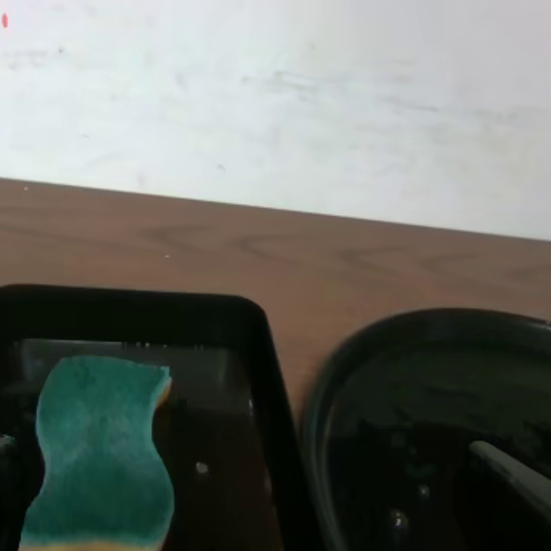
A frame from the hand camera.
The rectangular tray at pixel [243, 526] within 90 mm of the fingers' ends?
Options: No | Yes
-> No
